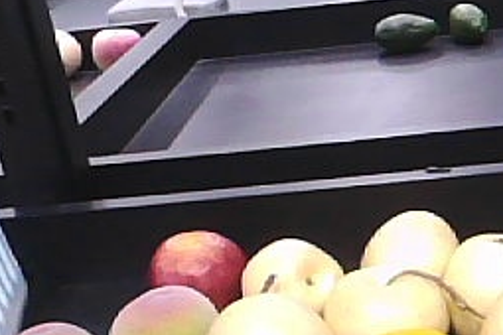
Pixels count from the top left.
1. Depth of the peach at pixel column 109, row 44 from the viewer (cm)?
153.5
